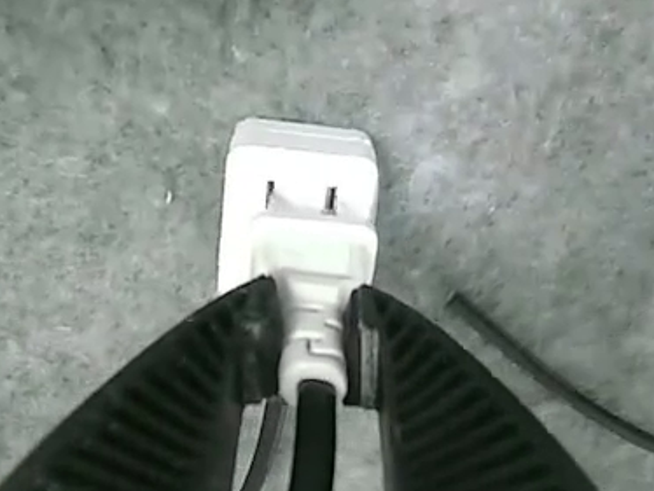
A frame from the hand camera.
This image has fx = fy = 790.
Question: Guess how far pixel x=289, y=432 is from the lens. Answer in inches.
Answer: Depth: 8.2 in.

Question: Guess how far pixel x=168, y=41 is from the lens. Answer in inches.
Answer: Depth: 6.3 in.

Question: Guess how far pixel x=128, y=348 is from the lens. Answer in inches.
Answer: Depth: 7.7 in.

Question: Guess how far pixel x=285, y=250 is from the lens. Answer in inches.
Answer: Depth: 5.8 in.

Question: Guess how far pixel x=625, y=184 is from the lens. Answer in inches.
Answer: Depth: 6.8 in.

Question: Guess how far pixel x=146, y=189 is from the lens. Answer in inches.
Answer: Depth: 6.9 in.

